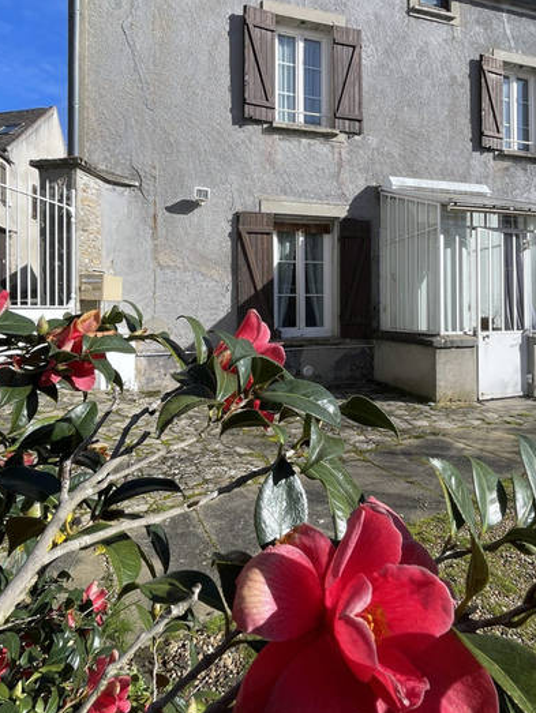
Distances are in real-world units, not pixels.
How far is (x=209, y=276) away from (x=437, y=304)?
2.99m

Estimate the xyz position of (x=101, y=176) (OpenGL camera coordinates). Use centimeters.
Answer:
(-199, 218, -647)

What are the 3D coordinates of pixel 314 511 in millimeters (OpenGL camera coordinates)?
(259, -836, -2995)

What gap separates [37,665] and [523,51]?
33.8 feet

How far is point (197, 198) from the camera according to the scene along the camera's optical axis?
701cm

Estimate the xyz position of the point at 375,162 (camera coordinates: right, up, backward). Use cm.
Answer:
(161, 290, -776)

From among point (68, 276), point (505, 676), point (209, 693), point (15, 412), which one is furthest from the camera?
point (68, 276)

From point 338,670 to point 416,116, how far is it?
8.74m

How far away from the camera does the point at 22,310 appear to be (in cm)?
500

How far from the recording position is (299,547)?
1.36 ft

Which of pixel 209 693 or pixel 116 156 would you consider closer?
pixel 209 693

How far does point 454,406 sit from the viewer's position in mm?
6313

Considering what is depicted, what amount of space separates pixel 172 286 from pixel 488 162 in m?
5.39

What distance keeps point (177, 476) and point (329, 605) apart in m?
3.40

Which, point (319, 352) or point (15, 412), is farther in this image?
point (319, 352)

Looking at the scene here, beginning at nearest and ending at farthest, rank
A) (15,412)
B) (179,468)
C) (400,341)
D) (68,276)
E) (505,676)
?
(505,676)
(15,412)
(179,468)
(68,276)
(400,341)

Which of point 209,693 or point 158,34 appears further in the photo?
point 158,34

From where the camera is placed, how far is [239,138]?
7.20m

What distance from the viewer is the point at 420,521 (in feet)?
9.64

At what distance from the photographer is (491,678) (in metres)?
0.39

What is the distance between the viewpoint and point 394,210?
7461mm

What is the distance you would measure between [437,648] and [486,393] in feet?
22.8

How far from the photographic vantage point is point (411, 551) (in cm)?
45
